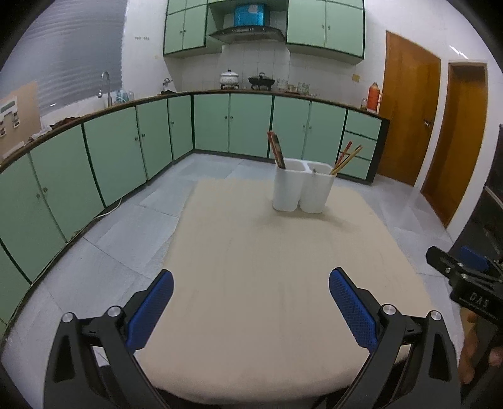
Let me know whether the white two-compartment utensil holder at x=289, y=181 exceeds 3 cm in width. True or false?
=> True.
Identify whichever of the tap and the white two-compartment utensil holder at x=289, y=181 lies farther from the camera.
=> tap
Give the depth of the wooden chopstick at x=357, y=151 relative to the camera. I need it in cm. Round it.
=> 38
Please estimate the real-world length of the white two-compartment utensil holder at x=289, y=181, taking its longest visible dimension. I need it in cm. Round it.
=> 14
